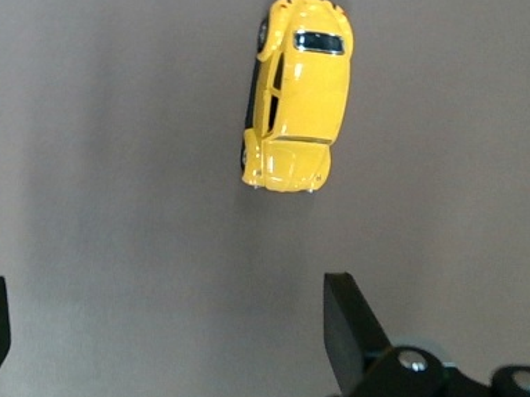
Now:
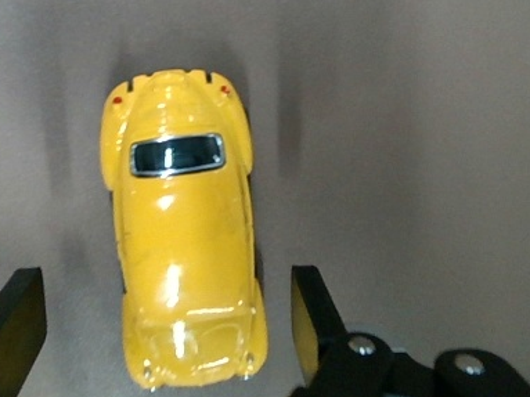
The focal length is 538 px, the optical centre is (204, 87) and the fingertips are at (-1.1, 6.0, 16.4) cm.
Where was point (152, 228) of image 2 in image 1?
[301, 79]
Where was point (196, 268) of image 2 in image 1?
[316, 110]
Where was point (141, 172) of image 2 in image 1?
[299, 46]
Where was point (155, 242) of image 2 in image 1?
[301, 87]
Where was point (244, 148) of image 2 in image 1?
[351, 48]
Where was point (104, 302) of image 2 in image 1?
[226, 131]
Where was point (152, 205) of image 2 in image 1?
[303, 66]
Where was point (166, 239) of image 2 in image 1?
[307, 87]
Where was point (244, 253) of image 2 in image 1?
[340, 108]
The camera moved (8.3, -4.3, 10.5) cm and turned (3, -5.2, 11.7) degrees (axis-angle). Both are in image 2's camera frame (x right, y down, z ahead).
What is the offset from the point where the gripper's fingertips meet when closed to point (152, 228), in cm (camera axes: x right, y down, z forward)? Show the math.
Match in image 1: (301, 79)
Lens distortion: small
Corrected for the turn = (301, 79) rotated by (-3, 5.2, -11.7) degrees = (351, 82)
Parallax in x = 351 - 152 = 199 px
Pixels from centre = 351 - 204 = 147 px
Depth = (focal length * move right - pixels from centre * move ahead) / parallax = (538 * 8.3 - 147 * 10.5) / 199 = (4465.4 - 1543.5) / 199 = 2921.9 / 199 = 14.7 cm
Right of the camera = (x - centre x) * depth / focal length = (152 - 204) * 14.7 / 538 = -1.4 cm
Down from the camera = (y - centre y) * depth / focal length = (228 - 87) * 14.7 / 538 = 3.9 cm
From the fingertips = (right, down, depth) - fingertips = (-1.4, 3.9, 14.7) - (-1.1, 6.0, 16.4) = (-0.3, -2.1, -1.7) cm
Would the fingertips close on that exact spot? no
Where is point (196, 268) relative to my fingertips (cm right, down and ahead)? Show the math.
Match in image 1: (316, 110)
Lens distortion: small
Corrected for the turn = (316, 110) rotated by (-3, 5.2, -11.7) degrees = (373, 110)
Parallax in x = 373 - 196 = 177 px
Pixels from centre = 373 - 204 = 169 px
Depth = (focal length * move right - pixels from centre * move ahead) / parallax = (538 * 8.3 - 169 * 10.5) / 177 = (4465.4 - 1774.5) / 177 = 2690.9 / 177 = 15.2 cm
Right of the camera = (x - centre x) * depth / focal length = (196 - 204) * 15.2 / 538 = -0.2 cm
Down from the camera = (y - centre y) * depth / focal length = (268 - 87) * 15.2 / 538 = 5.1 cm
From the fingertips = (right, down, depth) - fingertips = (-0.2, 5.1, 15.2) - (-1.1, 6.0, 16.4) = (0.9, -0.9, -1.2) cm
Would the fingertips close on that exact spot? yes
